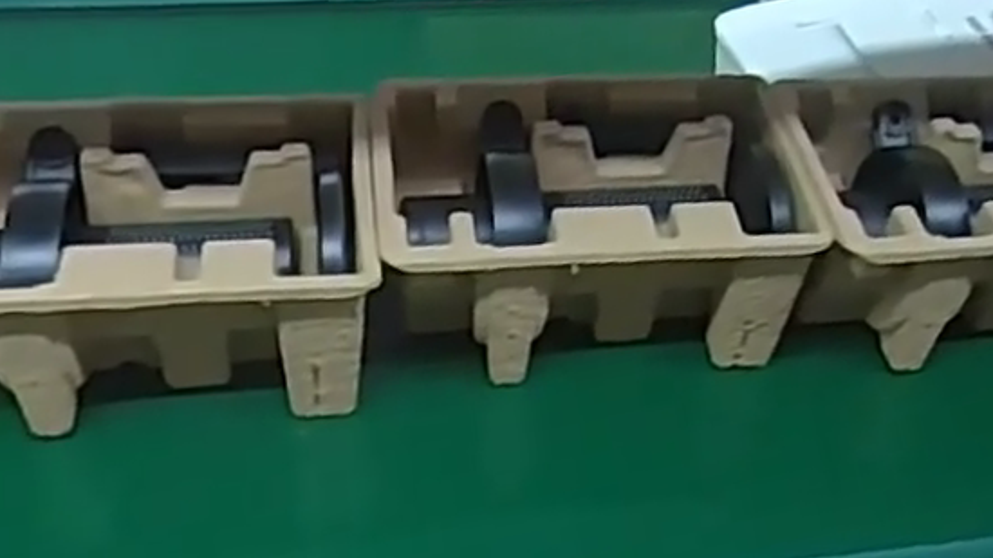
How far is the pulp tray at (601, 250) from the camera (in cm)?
66.2
